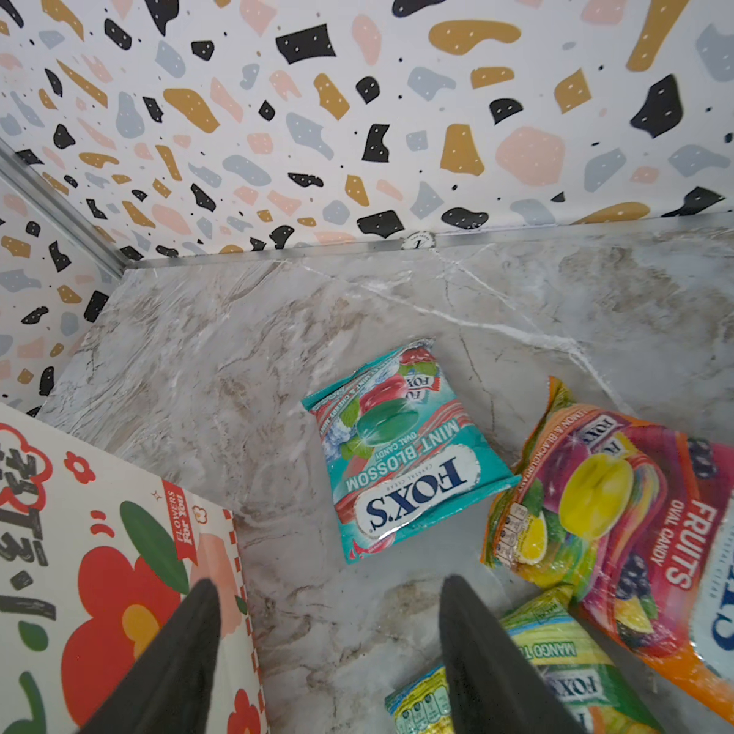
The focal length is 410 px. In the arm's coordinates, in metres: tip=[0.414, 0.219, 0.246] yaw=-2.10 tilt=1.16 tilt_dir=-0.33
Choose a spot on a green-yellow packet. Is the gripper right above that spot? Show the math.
Green-yellow packet: at (580, 674)
Going straight down, the gripper lands at: (475, 662)
Gap right in the image ≈ 0.056 m
Gap up in the image ≈ -0.008 m
Image right, in the arm's axes = (cos(yaw), sin(yaw)) = (cos(-2.10), sin(-2.10)) = (-0.505, -0.863)
Image up, in the arm's axes = (-sin(yaw), cos(yaw)) = (0.863, -0.505)
Move = gap right · image right + gap up · image up = 0.056 · (-0.505, -0.863) + (-0.008) · (0.863, -0.505) = (-0.035, -0.044) m
Goal = tip + move = (0.414, 0.219) + (-0.035, -0.044) = (0.379, 0.175) m
Length of the move = √((-0.035)² + (-0.044)²) = 0.056 m
Lined up (within 0.02 m)? 0.056 ≥ 0.02, so no
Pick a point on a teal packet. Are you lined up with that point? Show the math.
Teal packet: at (413, 462)
Going straight down, the gripper lands at: (475, 662)
Gap right in the image ≈ -0.015 m
Gap up in the image ≈ 0.116 m
Image right, in the arm's axes = (cos(yaw), sin(yaw)) = (cos(-2.10), sin(-2.10)) = (-0.505, -0.863)
Image up, in the arm's axes = (-sin(yaw), cos(yaw)) = (0.863, -0.505)
Move = gap right · image right + gap up · image up = -0.015 · (-0.505, -0.863) + 0.116 · (0.863, -0.505) = (0.108, -0.046) m
Goal = tip + move = (0.414, 0.219) + (0.108, -0.046) = (0.522, 0.173) m
Length of the move = √(0.108² + (-0.046)²) = 0.117 m
Lined up (within 0.02 m)? 0.117 ≥ 0.02, so no
